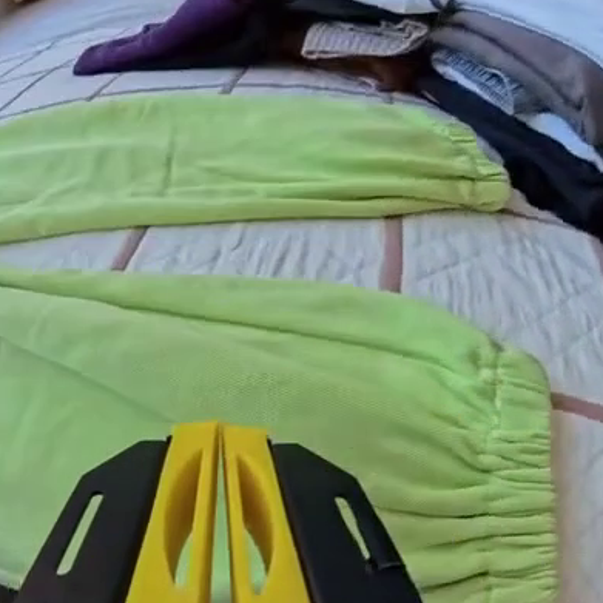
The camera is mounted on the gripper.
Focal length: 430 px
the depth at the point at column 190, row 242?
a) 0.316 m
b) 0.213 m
a

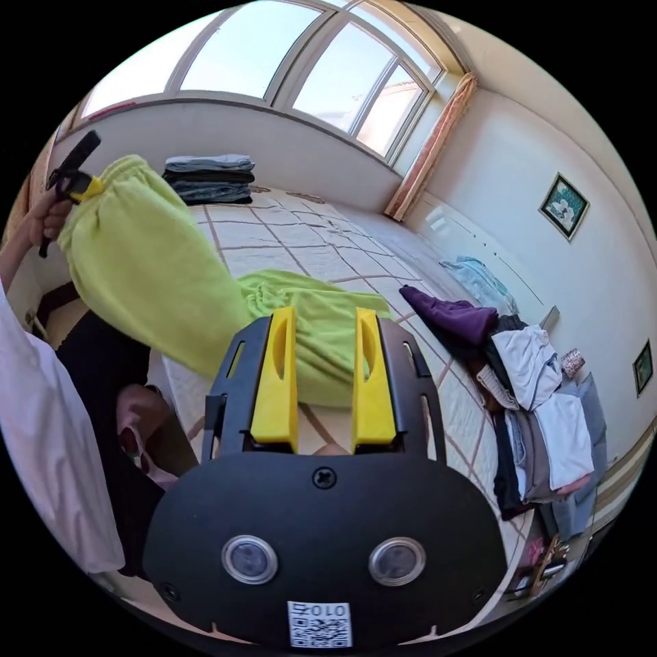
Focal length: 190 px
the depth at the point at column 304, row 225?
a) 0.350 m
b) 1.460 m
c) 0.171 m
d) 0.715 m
d

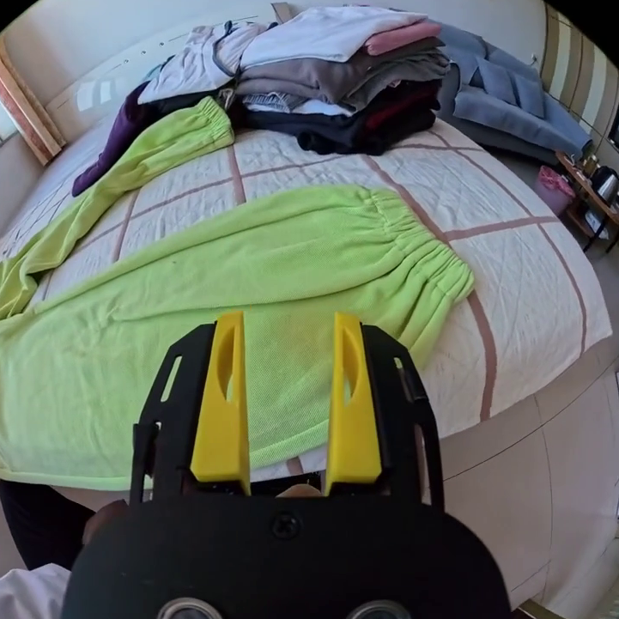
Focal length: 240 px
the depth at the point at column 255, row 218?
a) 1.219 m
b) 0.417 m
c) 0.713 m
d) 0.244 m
d

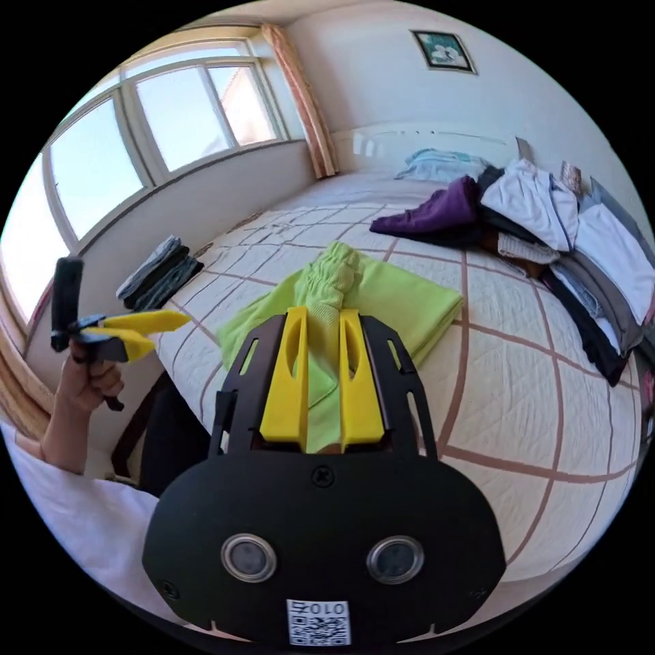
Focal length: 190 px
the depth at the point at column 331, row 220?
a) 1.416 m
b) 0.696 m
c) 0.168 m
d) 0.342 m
b

